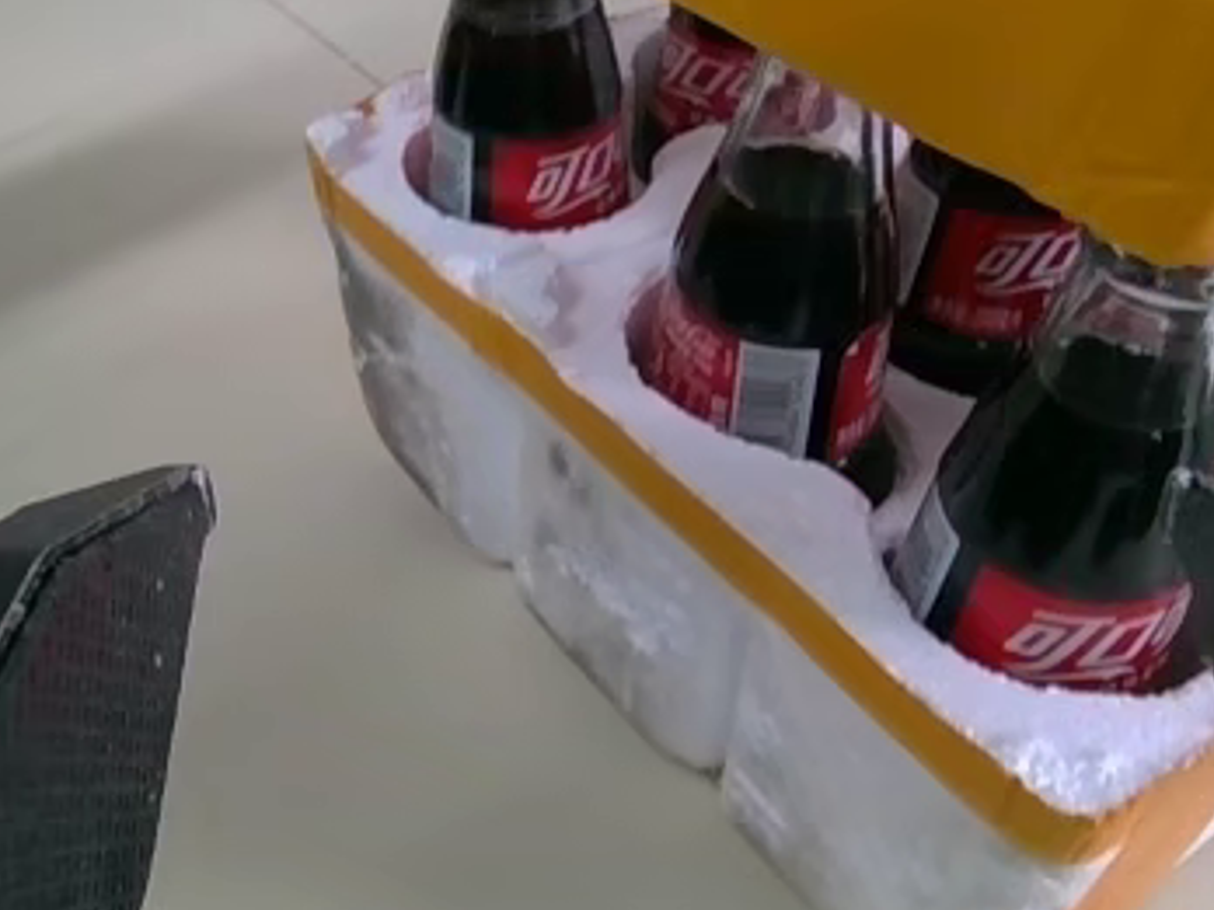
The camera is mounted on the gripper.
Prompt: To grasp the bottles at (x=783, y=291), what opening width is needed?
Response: about 0.044m

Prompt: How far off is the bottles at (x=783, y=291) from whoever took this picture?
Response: about 0.266m

